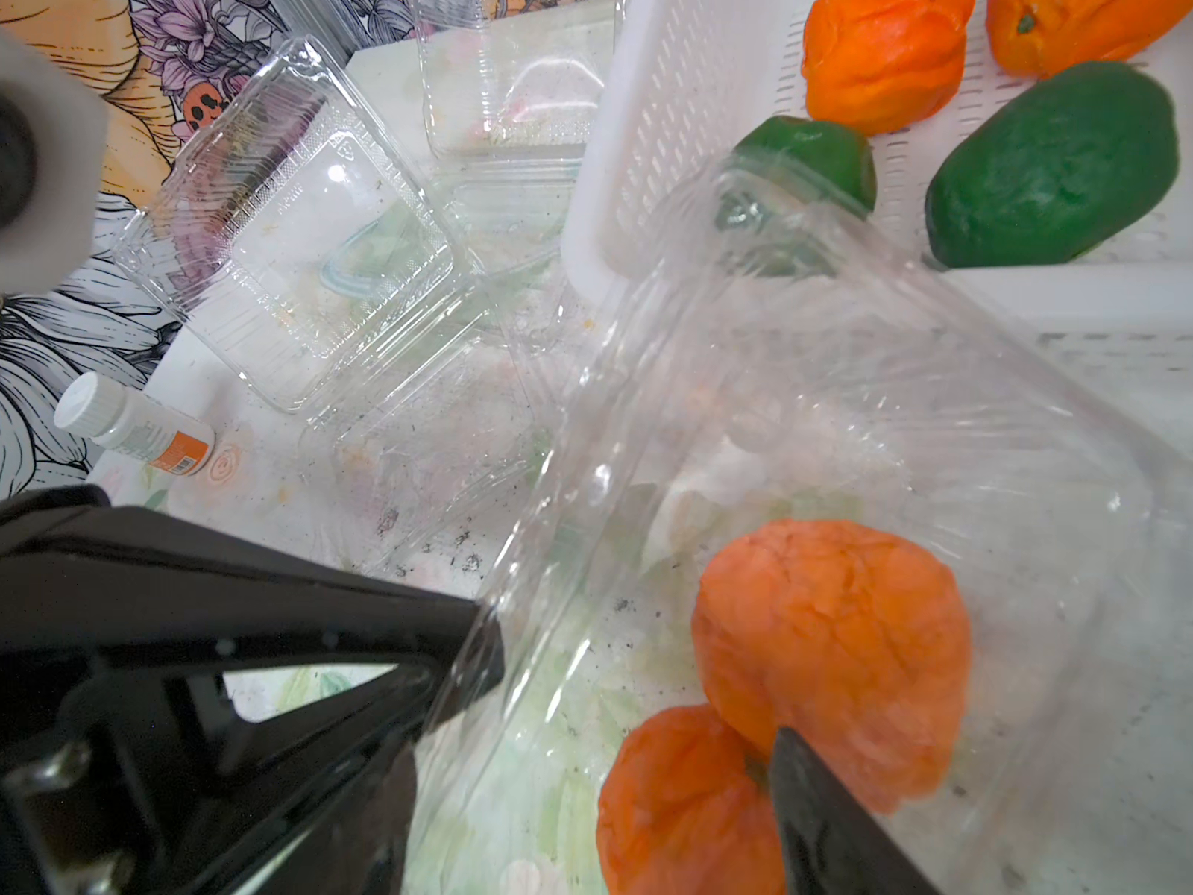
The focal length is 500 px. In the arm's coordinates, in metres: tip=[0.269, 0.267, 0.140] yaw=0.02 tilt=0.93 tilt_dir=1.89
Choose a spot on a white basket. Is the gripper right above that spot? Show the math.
White basket: at (1171, 284)
Spot straight below the gripper: (708, 726)
Gap right in the picture ≈ 0.130 m
Gap up in the picture ≈ 0.090 m
Picture right, in the arm's axes = (cos(yaw), sin(yaw)) = (cos(0.02), sin(0.02)) = (1.000, 0.020)
Picture up, in the arm's axes = (-sin(yaw), cos(yaw)) = (-0.020, 1.000)
Move = gap right · picture right + gap up · picture up = 0.130 · (1.000, 0.020) + 0.090 · (-0.020, 1.000) = (0.128, 0.093) m
New position = tip + move = (0.269, 0.267) + (0.128, 0.093) = (0.397, 0.360) m
Length of the move = √(0.128² + 0.093²) = 0.158 m
Lined up (within 0.02 m)? 0.158 ≥ 0.02, so no
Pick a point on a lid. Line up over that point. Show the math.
Lid: at (92, 402)
Spot straight below the gripper: (708, 726)
Gap right in the picture ≈ -0.371 m
Gap up in the picture ≈ 0.175 m
Picture right, in the arm's axes = (cos(yaw), sin(yaw)) = (cos(0.02), sin(0.02)) = (1.000, 0.020)
Picture up, in the arm's axes = (-sin(yaw), cos(yaw)) = (-0.020, 1.000)
Move = gap right · picture right + gap up · picture up = -0.371 · (1.000, 0.020) + 0.175 · (-0.020, 1.000) = (-0.374, 0.168) m
New position = tip + move = (0.269, 0.267) + (-0.374, 0.168) = (-0.105, 0.435) m
Length of the move = √((-0.374)² + 0.168²) = 0.410 m
Lined up before the move (within 0.02 m)? 0.410 ≥ 0.02, so no
